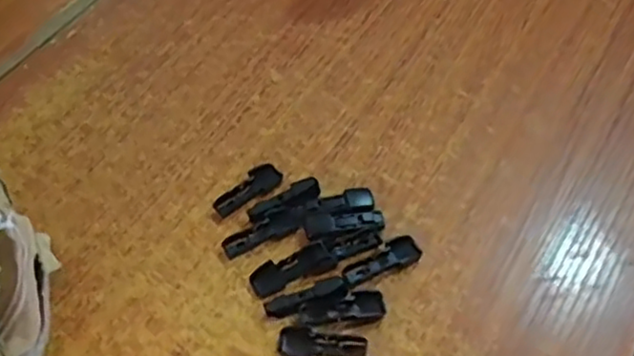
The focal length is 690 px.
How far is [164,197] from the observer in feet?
1.576

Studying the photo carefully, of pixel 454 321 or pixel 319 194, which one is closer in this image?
pixel 454 321

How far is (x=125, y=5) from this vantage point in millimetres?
608

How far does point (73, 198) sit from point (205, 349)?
15.5cm

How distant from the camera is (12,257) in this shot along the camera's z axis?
1.321 feet

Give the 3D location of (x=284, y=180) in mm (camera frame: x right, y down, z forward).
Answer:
(-23, 2, 482)

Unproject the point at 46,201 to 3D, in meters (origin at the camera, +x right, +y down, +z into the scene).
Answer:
(-0.190, 0.017, 0.483)

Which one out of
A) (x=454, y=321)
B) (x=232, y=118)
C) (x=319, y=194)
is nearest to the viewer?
(x=454, y=321)

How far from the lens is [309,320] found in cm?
41.4

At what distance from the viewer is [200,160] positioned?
1.632ft

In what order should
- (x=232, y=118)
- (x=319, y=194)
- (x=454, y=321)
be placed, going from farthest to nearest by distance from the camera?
(x=232, y=118) → (x=319, y=194) → (x=454, y=321)

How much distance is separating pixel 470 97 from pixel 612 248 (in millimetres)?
151

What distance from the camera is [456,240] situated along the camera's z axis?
44.6 cm

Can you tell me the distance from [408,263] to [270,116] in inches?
6.37

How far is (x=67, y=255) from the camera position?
0.457m

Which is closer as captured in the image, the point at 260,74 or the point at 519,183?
the point at 519,183

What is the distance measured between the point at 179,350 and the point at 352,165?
172 mm

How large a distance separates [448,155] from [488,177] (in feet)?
0.103

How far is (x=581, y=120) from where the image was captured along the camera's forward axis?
1.628ft

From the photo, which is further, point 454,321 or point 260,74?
point 260,74

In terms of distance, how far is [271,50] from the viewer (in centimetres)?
56.4

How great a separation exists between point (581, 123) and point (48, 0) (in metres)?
0.458

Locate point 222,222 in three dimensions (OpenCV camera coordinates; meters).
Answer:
(-0.063, 0.030, 0.464)
